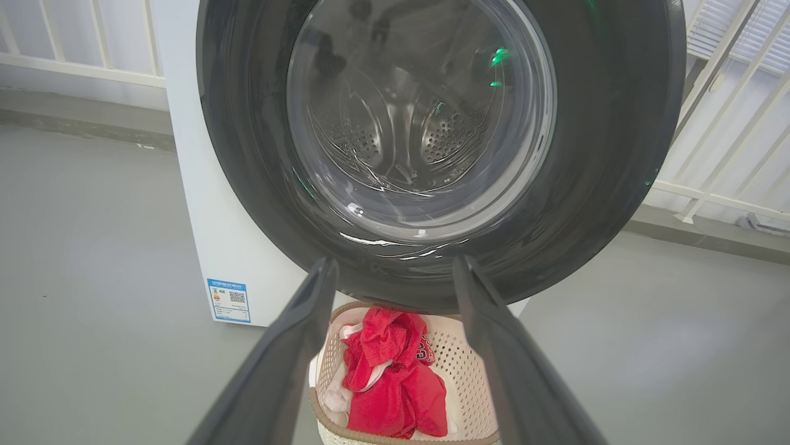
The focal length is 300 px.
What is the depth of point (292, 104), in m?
0.388
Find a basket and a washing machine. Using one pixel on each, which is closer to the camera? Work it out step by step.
Basket: at (459, 366), depth ~ 59.1 cm
Washing machine: at (410, 131), depth ~ 43.0 cm
Depths: 43.0 < 59.1
Closer: washing machine
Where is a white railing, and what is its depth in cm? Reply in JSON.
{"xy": [130, 79], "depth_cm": 109.4}
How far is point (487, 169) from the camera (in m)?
0.443
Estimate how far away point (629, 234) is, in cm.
142.2
